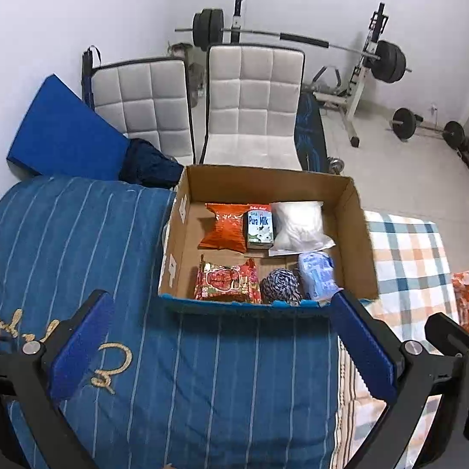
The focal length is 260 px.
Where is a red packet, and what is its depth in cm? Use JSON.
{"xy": [227, 280], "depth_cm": 42.6}
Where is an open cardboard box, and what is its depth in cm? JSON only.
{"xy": [355, 222], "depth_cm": 44.2}
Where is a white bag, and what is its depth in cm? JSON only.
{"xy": [298, 224], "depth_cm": 46.1}
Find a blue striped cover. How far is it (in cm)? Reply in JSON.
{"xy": [89, 231], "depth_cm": 49.5}
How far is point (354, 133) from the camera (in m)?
1.793
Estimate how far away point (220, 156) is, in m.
1.063
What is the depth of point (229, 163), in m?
1.043
